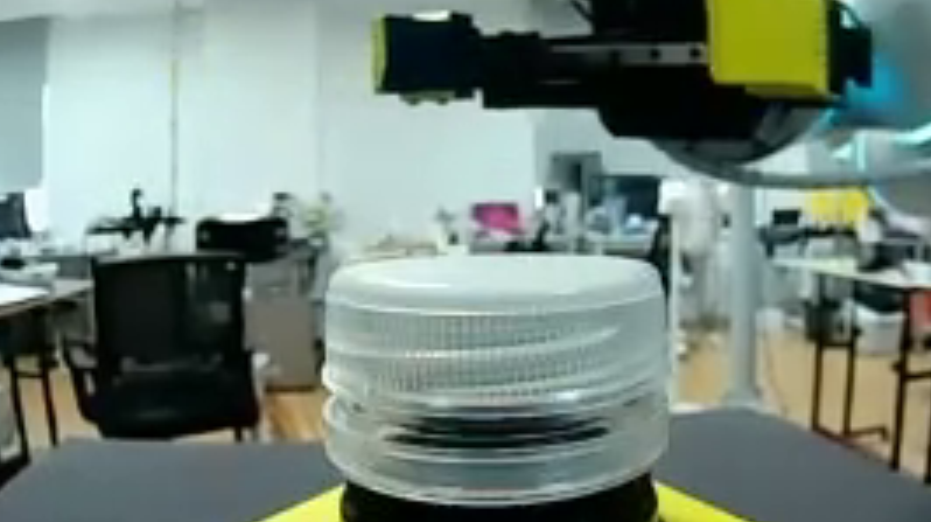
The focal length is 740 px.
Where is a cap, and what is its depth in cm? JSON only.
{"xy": [502, 376], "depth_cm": 8.3}
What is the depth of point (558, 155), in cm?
453.2
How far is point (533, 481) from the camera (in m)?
0.082
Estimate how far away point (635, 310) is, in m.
0.089
